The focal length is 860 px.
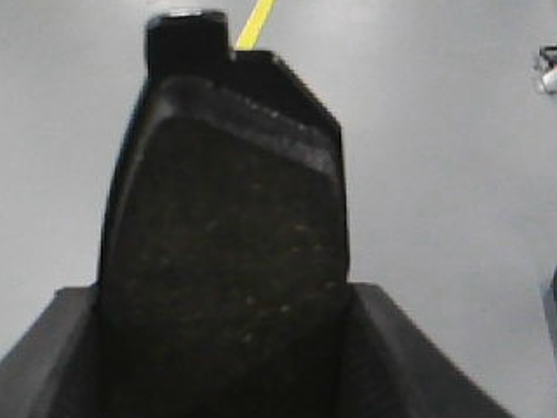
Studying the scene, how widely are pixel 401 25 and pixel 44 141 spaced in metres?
1.36

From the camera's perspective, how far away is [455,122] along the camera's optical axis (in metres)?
2.36

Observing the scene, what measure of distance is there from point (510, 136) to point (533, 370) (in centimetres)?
87.4

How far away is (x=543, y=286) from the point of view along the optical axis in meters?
1.80

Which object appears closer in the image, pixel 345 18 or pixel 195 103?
pixel 195 103

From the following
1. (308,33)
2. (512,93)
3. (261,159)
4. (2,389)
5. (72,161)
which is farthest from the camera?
(308,33)

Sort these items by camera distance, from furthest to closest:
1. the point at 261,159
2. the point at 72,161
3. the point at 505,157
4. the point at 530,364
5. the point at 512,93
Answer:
the point at 512,93, the point at 505,157, the point at 72,161, the point at 530,364, the point at 261,159

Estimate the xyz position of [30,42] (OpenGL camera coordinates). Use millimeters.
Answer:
(-769, 514, -2593)

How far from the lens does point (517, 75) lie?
8.685 feet

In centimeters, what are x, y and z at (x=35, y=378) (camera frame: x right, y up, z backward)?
(-2.7, -1.9, -9.7)

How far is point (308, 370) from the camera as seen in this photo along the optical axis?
121 mm

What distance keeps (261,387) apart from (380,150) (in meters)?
2.11

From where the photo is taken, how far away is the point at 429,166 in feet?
7.09

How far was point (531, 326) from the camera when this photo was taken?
5.586 feet

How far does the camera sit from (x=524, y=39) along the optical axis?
9.469ft

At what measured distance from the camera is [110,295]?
11.8 centimetres

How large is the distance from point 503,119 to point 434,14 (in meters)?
0.76

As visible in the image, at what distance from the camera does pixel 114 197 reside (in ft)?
0.38

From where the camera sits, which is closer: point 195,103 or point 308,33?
point 195,103

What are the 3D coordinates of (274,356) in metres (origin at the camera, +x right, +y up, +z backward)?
(-0.001, -0.020, -0.120)

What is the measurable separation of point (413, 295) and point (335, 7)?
5.044 feet

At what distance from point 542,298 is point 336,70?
3.455 feet

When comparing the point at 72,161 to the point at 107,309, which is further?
the point at 72,161
